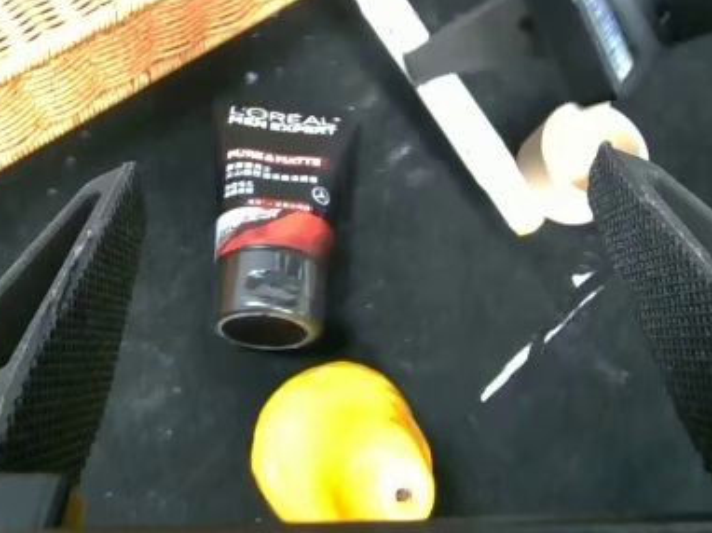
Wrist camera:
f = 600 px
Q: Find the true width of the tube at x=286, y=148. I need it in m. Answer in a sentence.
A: A grasp on the tube at x=286, y=148 requires a jaw opening of about 0.052 m.
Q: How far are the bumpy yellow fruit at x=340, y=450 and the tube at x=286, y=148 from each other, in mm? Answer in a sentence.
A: A straight line from the bumpy yellow fruit at x=340, y=450 to the tube at x=286, y=148 would be 143 mm long.
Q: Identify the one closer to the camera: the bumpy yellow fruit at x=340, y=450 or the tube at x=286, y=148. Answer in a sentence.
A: Of the bumpy yellow fruit at x=340, y=450 and the tube at x=286, y=148, the shallower in depth is the bumpy yellow fruit.
